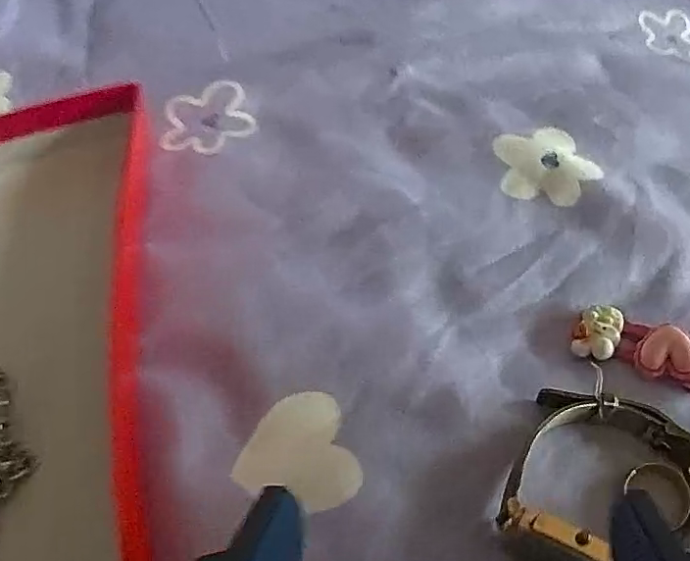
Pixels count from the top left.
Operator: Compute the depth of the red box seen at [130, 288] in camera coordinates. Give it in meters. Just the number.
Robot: 0.188
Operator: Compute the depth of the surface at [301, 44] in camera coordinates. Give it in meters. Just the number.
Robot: 0.270
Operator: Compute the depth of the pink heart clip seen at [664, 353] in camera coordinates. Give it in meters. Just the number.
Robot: 0.169
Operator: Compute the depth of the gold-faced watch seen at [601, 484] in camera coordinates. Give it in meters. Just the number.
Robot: 0.154
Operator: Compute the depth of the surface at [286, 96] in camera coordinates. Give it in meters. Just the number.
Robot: 0.254
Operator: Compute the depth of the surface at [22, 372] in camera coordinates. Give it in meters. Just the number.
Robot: 0.188
